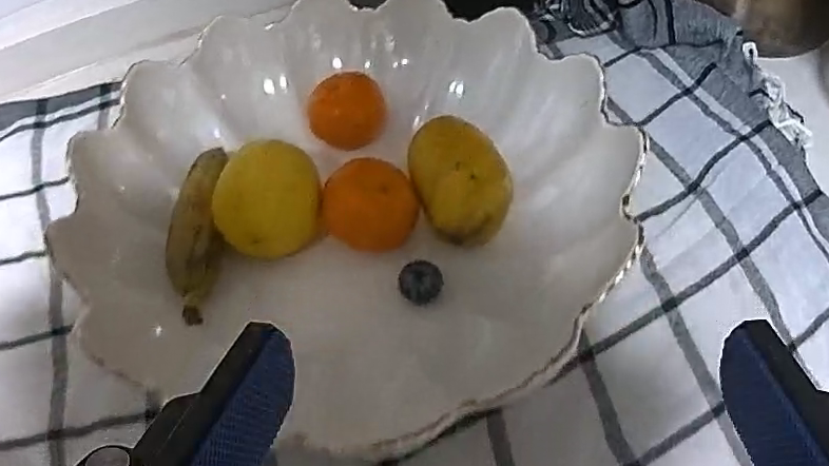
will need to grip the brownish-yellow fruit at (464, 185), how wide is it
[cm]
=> around 4.5 cm
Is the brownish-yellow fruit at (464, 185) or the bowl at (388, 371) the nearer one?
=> the bowl
